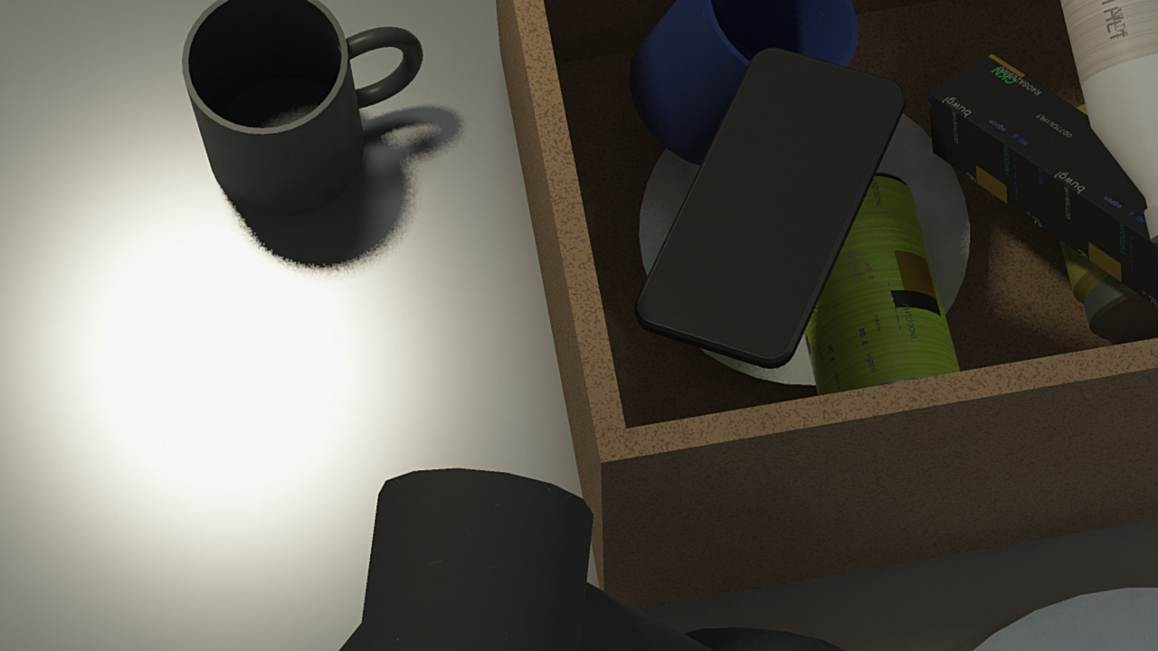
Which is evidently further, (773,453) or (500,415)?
(500,415)

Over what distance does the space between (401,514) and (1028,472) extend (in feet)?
1.11

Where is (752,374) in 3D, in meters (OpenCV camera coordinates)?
(0.083, 0.024, 1.468)

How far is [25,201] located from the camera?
1531 millimetres

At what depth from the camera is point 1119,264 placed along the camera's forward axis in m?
1.40

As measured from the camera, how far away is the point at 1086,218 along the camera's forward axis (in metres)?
1.40

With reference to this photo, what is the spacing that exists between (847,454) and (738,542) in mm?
107

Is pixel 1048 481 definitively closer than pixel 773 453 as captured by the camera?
No

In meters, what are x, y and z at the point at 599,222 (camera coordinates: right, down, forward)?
(0.010, -0.051, 1.519)

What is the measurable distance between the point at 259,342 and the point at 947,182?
0.34 meters

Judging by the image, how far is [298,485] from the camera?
1474 millimetres

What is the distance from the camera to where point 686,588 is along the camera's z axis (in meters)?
1.43

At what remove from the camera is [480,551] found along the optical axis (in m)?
1.12

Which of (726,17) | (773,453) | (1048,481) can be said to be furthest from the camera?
(726,17)

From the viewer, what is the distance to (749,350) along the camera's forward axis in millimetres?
1302

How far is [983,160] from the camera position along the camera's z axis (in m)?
1.45

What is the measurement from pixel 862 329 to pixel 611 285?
0.15m
